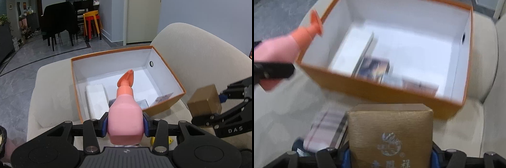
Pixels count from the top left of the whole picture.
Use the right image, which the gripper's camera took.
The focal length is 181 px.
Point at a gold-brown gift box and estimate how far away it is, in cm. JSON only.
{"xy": [389, 144], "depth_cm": 10.4}
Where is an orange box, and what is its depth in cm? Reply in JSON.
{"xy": [384, 88], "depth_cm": 25.2}
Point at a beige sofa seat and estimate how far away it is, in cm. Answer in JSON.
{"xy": [274, 110], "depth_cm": 33.7}
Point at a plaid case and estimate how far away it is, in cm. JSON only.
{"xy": [327, 132], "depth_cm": 27.2}
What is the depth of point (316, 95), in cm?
35.8
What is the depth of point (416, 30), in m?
0.40
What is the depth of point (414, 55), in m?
0.38
